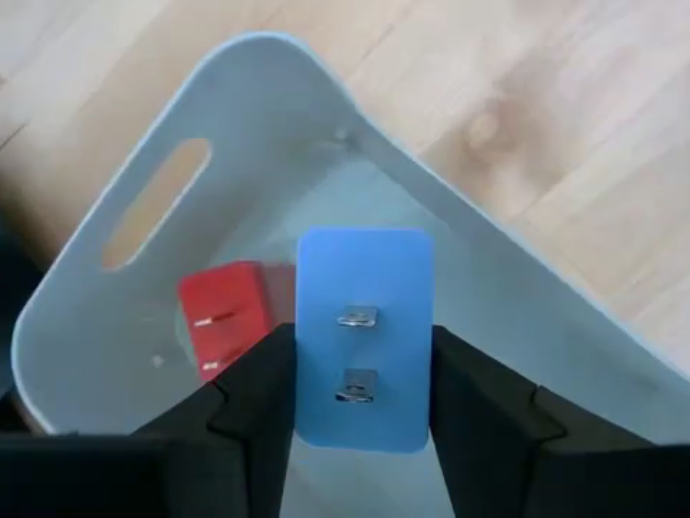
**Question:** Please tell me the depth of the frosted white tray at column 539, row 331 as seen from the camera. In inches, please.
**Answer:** About 7.5 inches

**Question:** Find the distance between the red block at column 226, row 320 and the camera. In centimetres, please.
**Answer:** About 16.3 centimetres

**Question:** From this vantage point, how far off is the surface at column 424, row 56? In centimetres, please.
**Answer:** About 19.9 centimetres

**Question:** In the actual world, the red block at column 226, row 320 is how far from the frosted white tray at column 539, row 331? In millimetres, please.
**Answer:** About 122 millimetres

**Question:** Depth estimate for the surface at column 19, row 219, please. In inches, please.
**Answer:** About 9.5 inches

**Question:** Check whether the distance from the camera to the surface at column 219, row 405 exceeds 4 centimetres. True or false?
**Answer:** True

